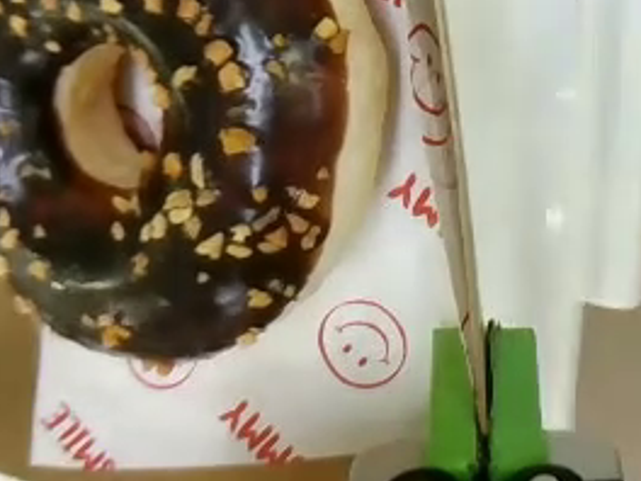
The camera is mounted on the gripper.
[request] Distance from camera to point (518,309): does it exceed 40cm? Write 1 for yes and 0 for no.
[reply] 0
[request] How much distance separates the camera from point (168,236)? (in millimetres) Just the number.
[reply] 134
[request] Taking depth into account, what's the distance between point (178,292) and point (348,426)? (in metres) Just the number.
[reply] 0.045
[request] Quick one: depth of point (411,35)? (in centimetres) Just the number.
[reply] 13.8
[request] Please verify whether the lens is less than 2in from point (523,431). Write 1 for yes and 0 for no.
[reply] 0
